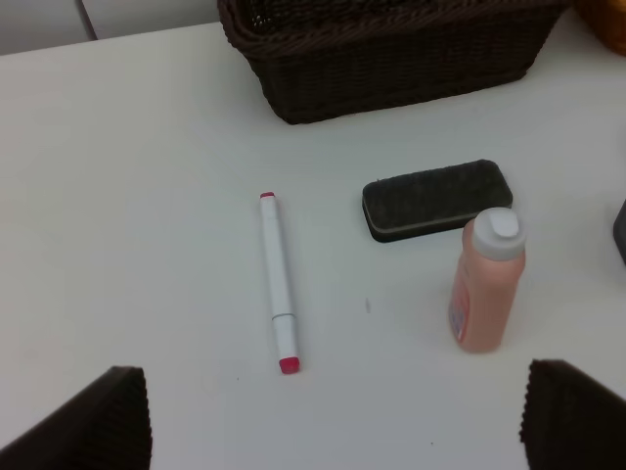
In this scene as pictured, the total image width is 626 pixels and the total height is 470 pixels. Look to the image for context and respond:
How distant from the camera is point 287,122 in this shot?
539 mm

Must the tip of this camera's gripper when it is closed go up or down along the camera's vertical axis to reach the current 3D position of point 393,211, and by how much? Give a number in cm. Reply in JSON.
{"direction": "up", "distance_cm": 5.1}

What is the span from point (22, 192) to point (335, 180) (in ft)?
0.87

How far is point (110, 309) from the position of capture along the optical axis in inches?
16.94

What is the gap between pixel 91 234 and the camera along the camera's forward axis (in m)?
0.47

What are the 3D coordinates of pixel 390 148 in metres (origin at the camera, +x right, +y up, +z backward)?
(0.063, 0.078, -0.514)

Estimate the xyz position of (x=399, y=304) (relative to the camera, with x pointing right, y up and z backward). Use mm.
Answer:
(57, -46, -418)

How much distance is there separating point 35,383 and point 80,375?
0.03 metres

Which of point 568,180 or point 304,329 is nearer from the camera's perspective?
point 304,329

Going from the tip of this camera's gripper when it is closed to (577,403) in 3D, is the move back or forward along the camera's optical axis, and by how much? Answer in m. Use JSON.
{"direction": "back", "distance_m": 0.025}

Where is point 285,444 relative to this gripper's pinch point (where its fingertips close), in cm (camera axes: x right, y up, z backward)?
(-2.4, -9.5, -24.0)

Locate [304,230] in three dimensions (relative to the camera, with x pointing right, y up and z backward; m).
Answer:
(-0.011, 0.006, -0.464)

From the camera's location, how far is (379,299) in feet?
1.39

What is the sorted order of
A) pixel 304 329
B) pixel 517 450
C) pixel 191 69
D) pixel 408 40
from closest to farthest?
pixel 517 450 < pixel 304 329 < pixel 408 40 < pixel 191 69

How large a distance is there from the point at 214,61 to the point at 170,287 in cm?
26.8

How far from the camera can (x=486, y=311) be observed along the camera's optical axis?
13.78 inches

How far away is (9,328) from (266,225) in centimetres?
19.6

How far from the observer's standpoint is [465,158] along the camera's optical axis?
50.2cm

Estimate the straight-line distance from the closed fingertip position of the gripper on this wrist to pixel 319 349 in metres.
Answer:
0.28

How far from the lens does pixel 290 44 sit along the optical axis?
44.9 cm

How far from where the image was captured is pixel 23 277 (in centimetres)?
45.1

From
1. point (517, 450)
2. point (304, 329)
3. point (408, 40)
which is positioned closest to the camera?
point (517, 450)

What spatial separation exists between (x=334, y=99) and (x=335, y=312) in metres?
0.20

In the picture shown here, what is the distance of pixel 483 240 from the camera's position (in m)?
0.32

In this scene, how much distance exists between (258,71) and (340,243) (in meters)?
0.16

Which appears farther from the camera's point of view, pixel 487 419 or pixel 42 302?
pixel 42 302

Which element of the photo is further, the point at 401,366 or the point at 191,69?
the point at 191,69
